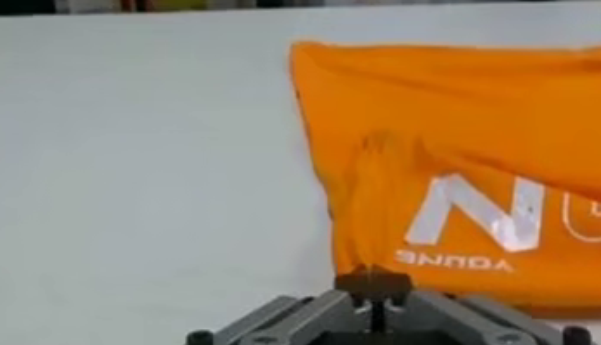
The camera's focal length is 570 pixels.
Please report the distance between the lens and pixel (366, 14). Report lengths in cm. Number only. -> 57.7
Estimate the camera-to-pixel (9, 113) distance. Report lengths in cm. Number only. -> 39.1
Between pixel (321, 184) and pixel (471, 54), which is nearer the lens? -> pixel (321, 184)
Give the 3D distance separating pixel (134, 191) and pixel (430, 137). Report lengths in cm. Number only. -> 17.8
